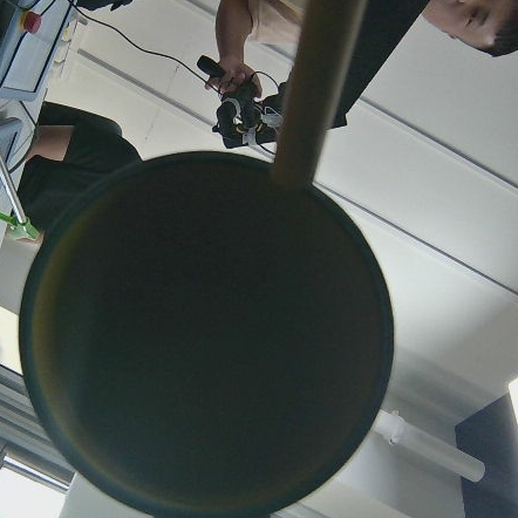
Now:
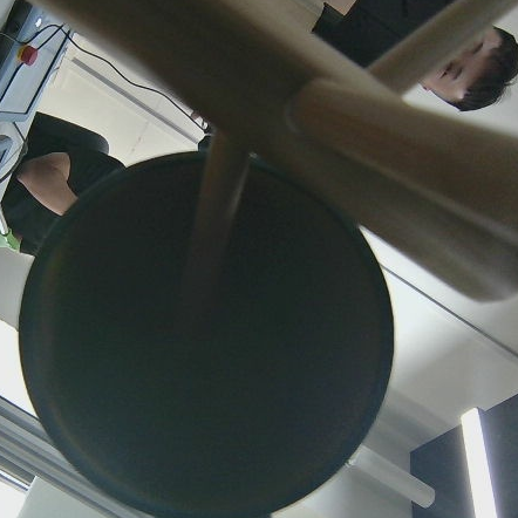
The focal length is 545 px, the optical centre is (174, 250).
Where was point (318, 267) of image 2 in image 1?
moved
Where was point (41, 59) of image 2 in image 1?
[46, 28]
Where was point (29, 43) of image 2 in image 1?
[32, 9]
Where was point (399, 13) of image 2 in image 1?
out of view
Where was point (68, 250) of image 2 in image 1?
moved
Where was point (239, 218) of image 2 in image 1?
moved
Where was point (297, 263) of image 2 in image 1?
moved
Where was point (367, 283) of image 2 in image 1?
on the gripper
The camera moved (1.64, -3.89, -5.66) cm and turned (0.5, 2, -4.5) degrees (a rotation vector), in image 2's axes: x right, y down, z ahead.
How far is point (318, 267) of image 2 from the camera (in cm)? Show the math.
Same point in image 1: it moved, so can't triangulate
Estimated depth ≈ 13.1 cm
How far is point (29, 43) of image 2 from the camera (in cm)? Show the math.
Same point in image 1: (32, 9)
Lens distortion: small
With the camera's turn undone = (32, 9) rotated by (-0.5, -2, 4.5) degrees = (31, 1)
Parallax in y = 1 − 43 = -42 px
Pixels from centre = 1 − 250 = -249 px
Depth = (focal length × move down − pixels from centre × move ahead) / parallax = (545 × (-3.89) − (-249) × (-5.66)) / (-42) = (-2120.05 − 1409.34) / (-42) = -3529.39 / (-42) = 84.0 cm
